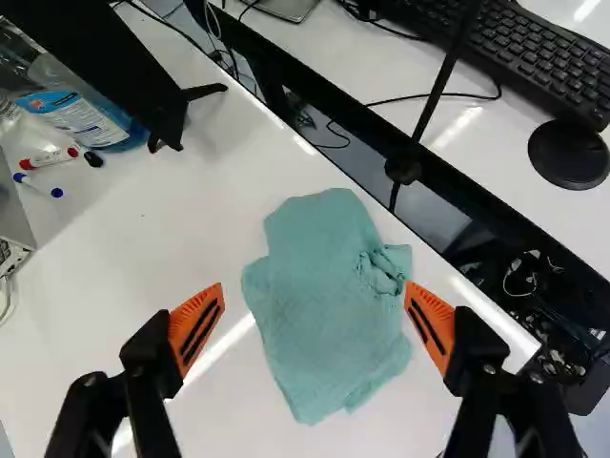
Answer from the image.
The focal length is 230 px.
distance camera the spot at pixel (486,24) 0.273 meters
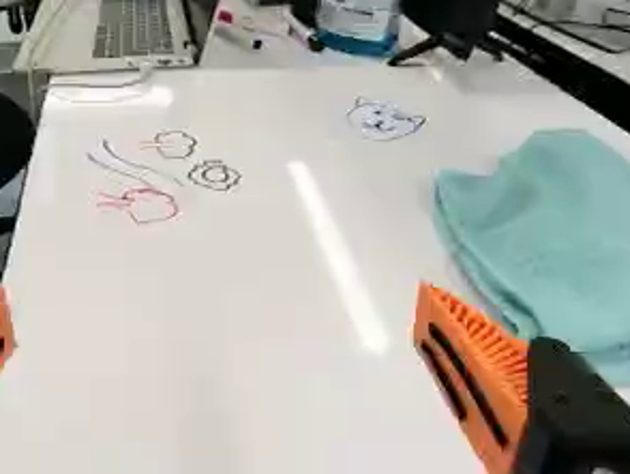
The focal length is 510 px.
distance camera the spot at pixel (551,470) 0.129 meters
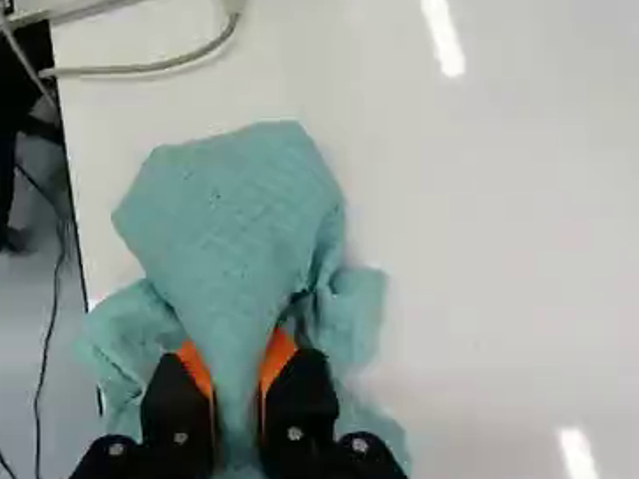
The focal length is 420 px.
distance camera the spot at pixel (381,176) 0.232 meters
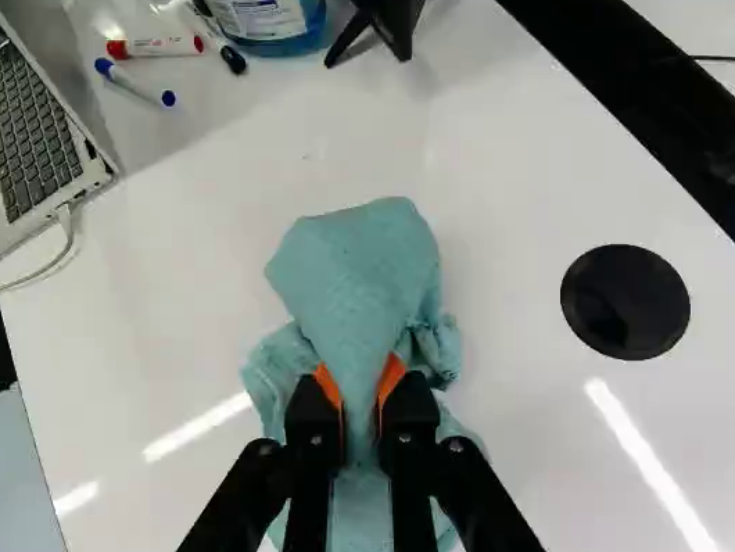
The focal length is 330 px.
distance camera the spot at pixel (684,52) 0.302 meters
